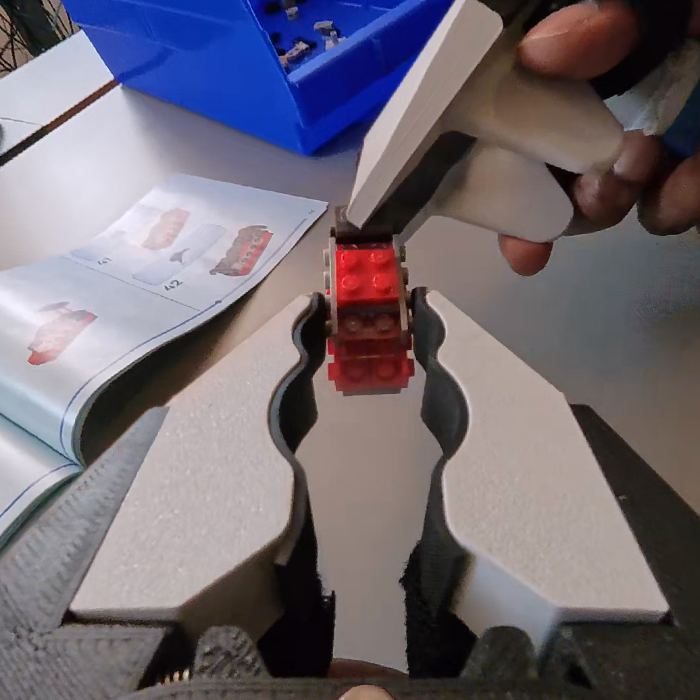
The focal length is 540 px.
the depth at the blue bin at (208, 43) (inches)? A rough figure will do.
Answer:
13
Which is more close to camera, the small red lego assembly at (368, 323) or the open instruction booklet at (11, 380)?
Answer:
small red lego assembly
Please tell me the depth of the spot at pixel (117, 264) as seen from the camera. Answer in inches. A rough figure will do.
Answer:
12
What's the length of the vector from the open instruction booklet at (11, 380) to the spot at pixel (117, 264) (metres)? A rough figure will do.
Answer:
0.09
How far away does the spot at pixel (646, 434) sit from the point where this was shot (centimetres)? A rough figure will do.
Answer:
18
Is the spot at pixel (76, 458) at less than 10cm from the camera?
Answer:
no
